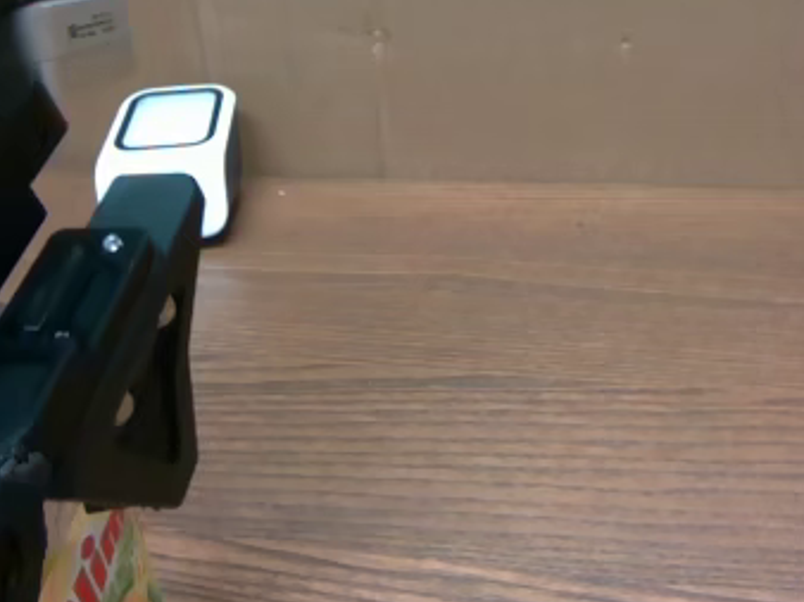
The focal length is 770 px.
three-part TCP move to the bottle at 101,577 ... Left: 9.0 cm, then down: 10.0 cm, then forward: 6.9 cm
